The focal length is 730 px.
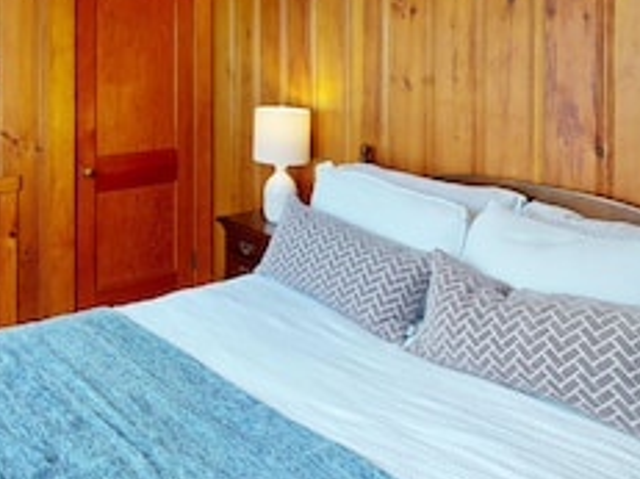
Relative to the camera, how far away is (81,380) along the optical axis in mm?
1759

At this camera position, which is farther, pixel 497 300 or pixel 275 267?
pixel 275 267

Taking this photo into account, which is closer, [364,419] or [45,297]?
[364,419]

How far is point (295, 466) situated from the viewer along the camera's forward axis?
1.50m

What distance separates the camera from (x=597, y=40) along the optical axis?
8.14 ft

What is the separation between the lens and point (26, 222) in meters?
3.32

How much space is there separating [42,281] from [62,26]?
1.24 metres

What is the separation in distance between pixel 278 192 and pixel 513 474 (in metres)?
1.89

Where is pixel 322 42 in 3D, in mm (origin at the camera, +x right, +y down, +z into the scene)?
(-5, -910, 3311)

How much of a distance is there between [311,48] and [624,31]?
1.39 meters

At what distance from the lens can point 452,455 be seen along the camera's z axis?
1.60 m

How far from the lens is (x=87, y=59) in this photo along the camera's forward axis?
3.39 meters

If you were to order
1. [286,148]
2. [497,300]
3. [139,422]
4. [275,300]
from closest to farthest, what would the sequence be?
[139,422], [497,300], [275,300], [286,148]

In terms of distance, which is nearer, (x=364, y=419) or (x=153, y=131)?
(x=364, y=419)

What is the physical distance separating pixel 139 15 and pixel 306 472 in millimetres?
2768

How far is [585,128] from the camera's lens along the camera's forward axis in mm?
2557

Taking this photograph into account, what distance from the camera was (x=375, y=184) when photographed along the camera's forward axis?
2.67 m

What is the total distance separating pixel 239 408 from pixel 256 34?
7.77 ft

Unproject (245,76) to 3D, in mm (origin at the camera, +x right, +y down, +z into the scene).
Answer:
(-406, -856, 3708)

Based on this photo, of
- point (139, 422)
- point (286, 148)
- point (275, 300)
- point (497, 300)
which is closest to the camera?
point (139, 422)

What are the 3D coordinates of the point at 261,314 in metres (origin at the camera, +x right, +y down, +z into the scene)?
(-0.20, 0.22, 2.31)

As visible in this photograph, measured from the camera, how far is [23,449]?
1.44m

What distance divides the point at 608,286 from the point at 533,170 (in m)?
0.78
